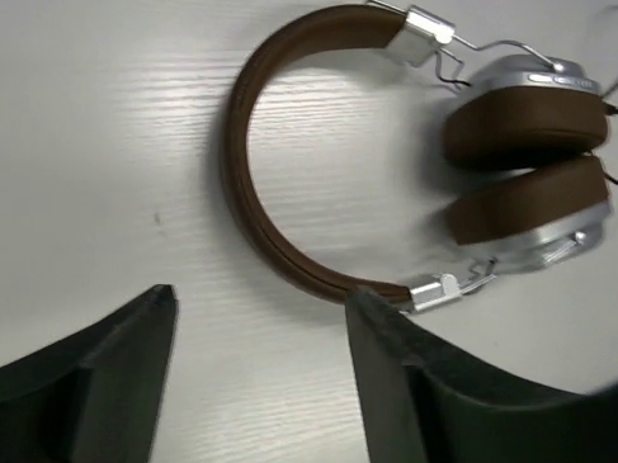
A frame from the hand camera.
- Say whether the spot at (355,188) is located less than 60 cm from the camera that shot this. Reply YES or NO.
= YES
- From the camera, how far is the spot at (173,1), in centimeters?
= 25
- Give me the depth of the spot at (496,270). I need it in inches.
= 10
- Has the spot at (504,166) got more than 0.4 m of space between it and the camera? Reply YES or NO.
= NO
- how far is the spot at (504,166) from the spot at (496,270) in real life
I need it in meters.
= 0.06
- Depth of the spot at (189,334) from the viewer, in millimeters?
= 242
